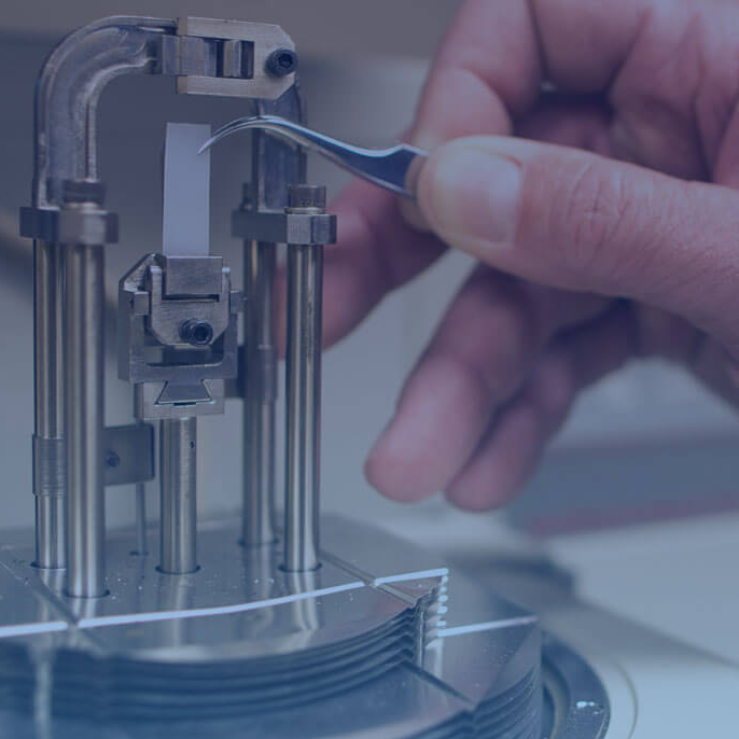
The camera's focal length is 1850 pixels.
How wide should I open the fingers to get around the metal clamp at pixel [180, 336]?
0.019 meters.
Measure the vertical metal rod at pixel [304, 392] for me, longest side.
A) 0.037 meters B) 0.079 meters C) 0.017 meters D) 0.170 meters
B
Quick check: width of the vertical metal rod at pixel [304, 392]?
0.007 meters.
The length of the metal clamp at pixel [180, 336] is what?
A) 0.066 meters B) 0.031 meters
B
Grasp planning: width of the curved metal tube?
0.011 meters.
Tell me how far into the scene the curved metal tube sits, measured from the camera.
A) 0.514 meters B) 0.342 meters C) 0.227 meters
B
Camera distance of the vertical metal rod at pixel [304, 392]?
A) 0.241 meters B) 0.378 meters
B
